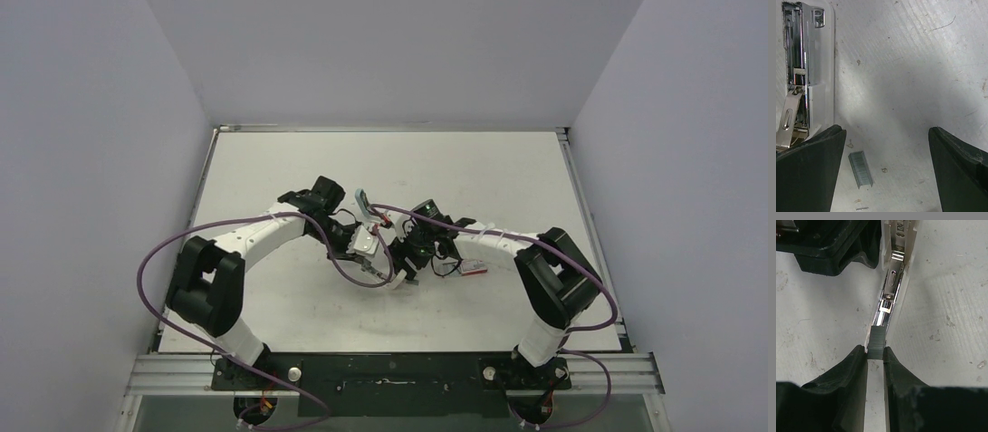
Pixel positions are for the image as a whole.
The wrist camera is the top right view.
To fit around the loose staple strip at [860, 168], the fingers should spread 15 mm.
